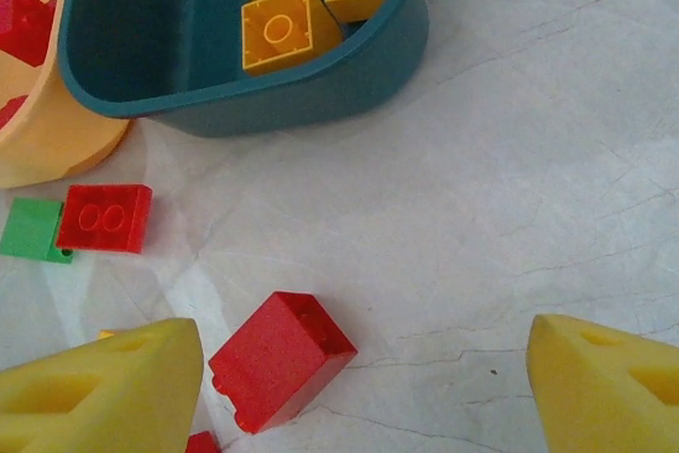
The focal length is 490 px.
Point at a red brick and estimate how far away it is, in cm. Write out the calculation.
Pixel: (281, 359)
Edge pixels: (232, 407), (327, 312)
Size in the image = sqrt((327 - 232)^2 + (407 - 312)^2) = 134 px
Physical size: about 4.9 cm
Distance = focal length * physical size / size in the image = 490 * 4.9 / 134 = 17.9 cm
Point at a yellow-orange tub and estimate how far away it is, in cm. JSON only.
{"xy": [27, 139], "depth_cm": 21.7}
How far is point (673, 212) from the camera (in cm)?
16.9
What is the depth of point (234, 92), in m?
0.168
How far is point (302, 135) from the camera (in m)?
0.232
